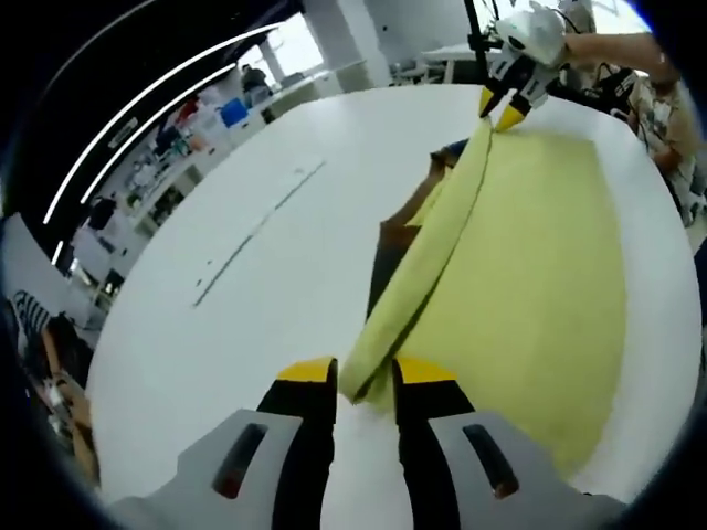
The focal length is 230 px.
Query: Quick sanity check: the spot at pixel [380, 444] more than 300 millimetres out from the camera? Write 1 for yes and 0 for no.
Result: 0
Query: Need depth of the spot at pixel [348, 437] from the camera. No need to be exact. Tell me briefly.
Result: The camera is 117 millimetres from the spot at pixel [348, 437].
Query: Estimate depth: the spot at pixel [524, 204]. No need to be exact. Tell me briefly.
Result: Close to 169 millimetres.
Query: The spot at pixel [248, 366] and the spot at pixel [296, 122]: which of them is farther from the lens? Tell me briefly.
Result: The spot at pixel [296, 122] is the farther one.
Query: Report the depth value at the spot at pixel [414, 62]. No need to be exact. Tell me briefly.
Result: That's 2191 millimetres.
